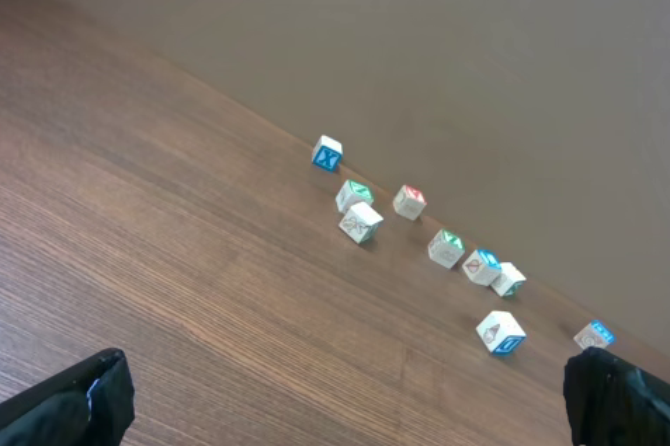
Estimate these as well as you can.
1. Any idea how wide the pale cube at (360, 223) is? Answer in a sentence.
The estimated width of the pale cube at (360, 223) is 3.7 centimetres.
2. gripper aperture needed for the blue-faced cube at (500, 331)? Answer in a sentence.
The blue-faced cube at (500, 331) is approximately 4.1 centimetres in width.
